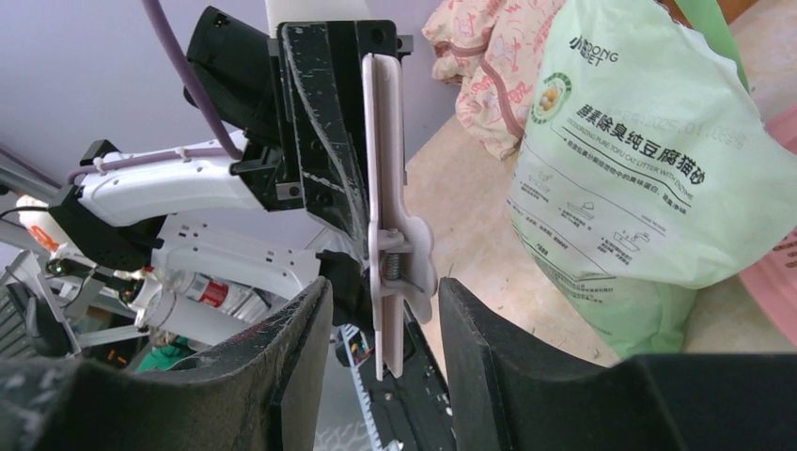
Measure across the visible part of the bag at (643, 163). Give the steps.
Real size ≈ 20.0 cm
Opposite edges: (516, 230), (754, 107)
Apparent size = √((754 − 516)² + (230 − 107)²) = 268 px
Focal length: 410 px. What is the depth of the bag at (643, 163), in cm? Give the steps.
Distance = focal length × real size ÷ apparent size = 410 × 20.0 ÷ 268 = 30.6 cm
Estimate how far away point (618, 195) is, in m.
0.32
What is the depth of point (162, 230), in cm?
46.3
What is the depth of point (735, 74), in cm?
24.2
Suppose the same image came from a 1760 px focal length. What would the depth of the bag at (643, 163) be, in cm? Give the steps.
Distance = focal length × real size ÷ apparent size = 1760 × 20.0 ÷ 268 = 131.3 cm
